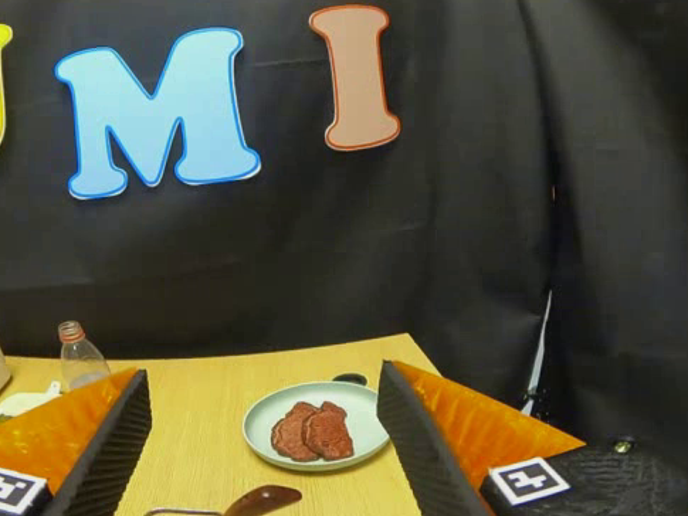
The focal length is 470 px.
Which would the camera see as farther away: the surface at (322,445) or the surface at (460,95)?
The surface at (460,95).
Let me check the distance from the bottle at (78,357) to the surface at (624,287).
30.9 inches.
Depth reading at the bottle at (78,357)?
18.4 inches.
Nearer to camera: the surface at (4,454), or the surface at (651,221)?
The surface at (4,454).
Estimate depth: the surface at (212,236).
30.1 inches.
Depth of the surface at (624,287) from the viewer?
25.1 inches.
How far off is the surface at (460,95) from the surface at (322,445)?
27.4 inches.
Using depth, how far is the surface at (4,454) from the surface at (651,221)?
30.0 inches.
